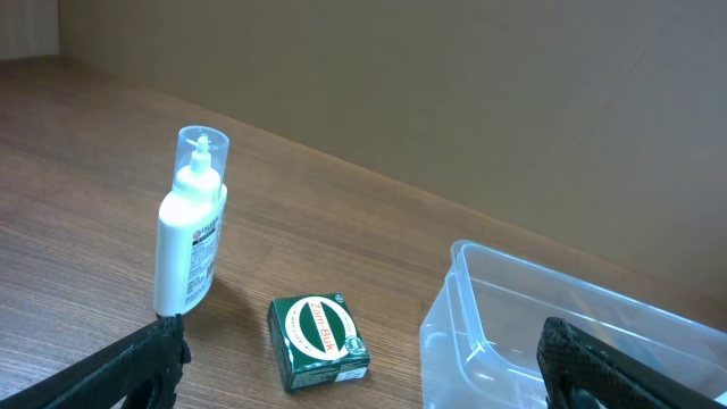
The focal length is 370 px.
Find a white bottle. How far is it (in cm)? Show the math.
Position in the image: (193, 205)
Edge pixels: (159, 217), (221, 227)
Size in the image = sqrt((221 - 159)^2 + (227 - 217)^2) = 63 px
True size ≈ 4.2 cm
Depth = focal length * true size / size in the image = 370 * 4.2 / 63 = 24.7 cm
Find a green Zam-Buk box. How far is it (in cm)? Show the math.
Position in the image: (322, 353)
Edge pixels: (310, 296), (327, 382)
Size in the image = sqrt((327 - 310)^2 + (382 - 296)^2) = 88 px
True size ≈ 6.5 cm
Depth = focal length * true size / size in the image = 370 * 6.5 / 88 = 27.3 cm
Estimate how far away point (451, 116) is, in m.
0.57
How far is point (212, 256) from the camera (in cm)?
27.4
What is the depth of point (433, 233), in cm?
52.0
